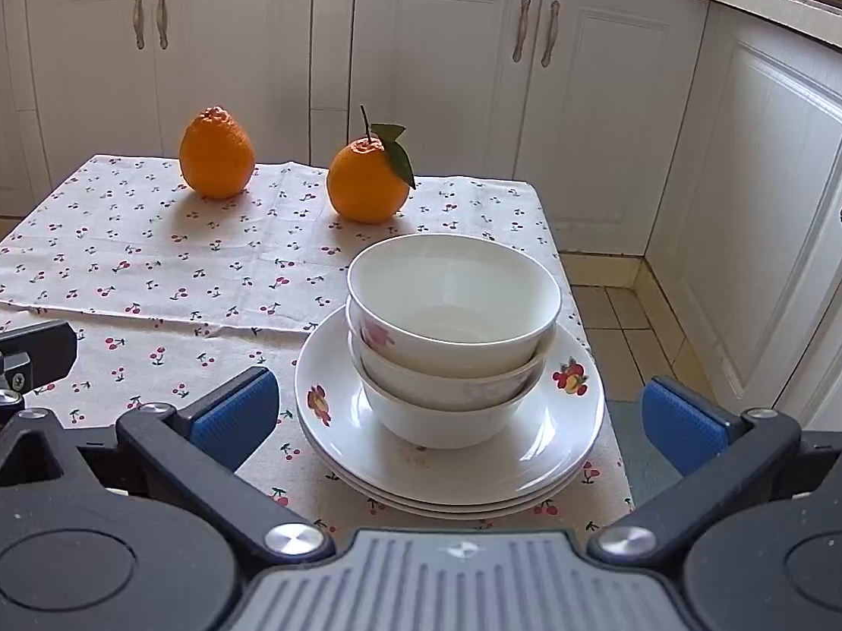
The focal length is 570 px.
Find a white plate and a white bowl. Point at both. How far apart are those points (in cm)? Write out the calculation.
White plate: at (550, 435), depth ~ 32.3 cm
White bowl: at (441, 305), depth ~ 32.6 cm
Offset in the image plane ~ 10.2 cm
Depth offset = 32.6 - 32.3 = 0.3 cm
Straight-line distance = sqrt(offset in the image plane**2 + depth offset**2) = sqrt(10.2**2 + 0.3**2) = 10.2 cm
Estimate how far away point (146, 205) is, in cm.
53.3
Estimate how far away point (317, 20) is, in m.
1.08
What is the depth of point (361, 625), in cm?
4.1
